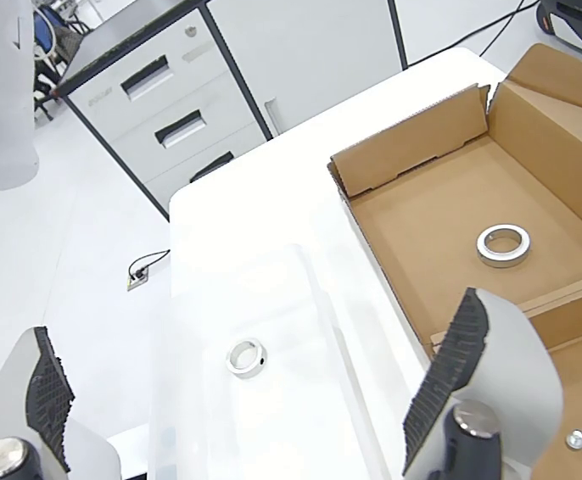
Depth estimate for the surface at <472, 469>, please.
6.5 centimetres.
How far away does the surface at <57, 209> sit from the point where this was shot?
281.8 centimetres.
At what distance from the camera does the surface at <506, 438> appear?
7.5 centimetres.
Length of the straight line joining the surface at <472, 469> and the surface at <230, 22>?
101.6 centimetres.
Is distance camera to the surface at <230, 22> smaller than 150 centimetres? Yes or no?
Yes.
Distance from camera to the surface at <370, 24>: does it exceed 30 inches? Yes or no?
Yes.
